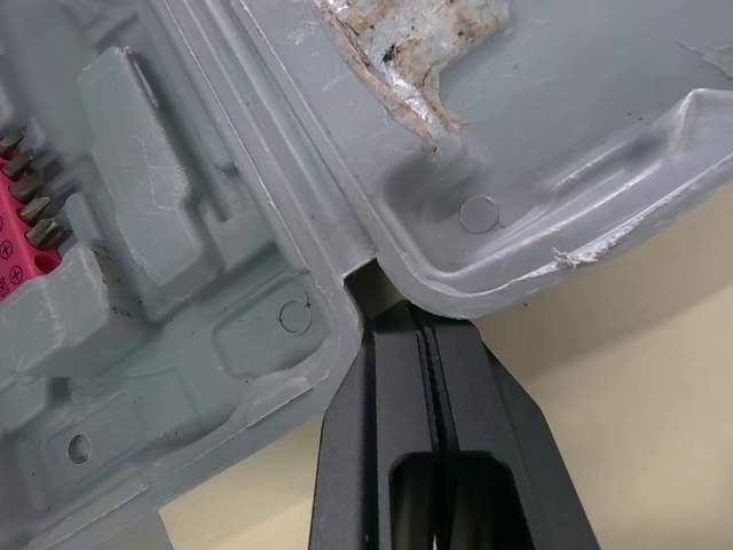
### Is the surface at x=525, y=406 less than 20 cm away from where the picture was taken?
yep

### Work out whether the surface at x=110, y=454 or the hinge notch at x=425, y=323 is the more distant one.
The surface at x=110, y=454 is the farther one.

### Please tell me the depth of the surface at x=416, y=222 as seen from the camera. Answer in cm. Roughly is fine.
Roughly 9 cm from the viewpoint.

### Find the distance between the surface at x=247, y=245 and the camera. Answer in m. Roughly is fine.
0.10 m.

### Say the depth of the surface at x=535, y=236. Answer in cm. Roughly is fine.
Maybe 8 cm.

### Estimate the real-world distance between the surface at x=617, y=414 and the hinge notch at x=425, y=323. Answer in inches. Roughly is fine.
approx 2 in

